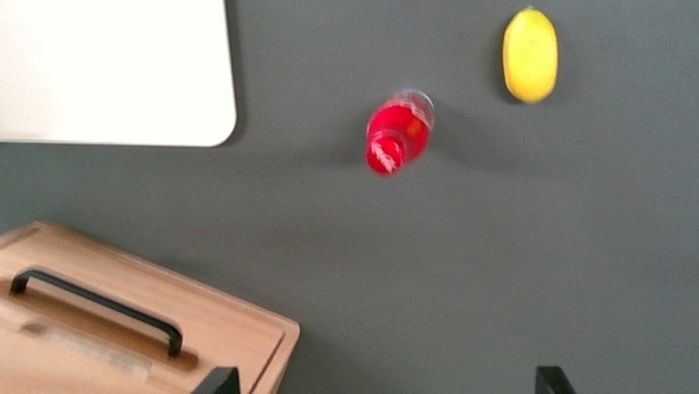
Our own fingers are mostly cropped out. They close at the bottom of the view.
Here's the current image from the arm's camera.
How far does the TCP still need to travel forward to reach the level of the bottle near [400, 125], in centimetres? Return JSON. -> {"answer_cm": 25.2}
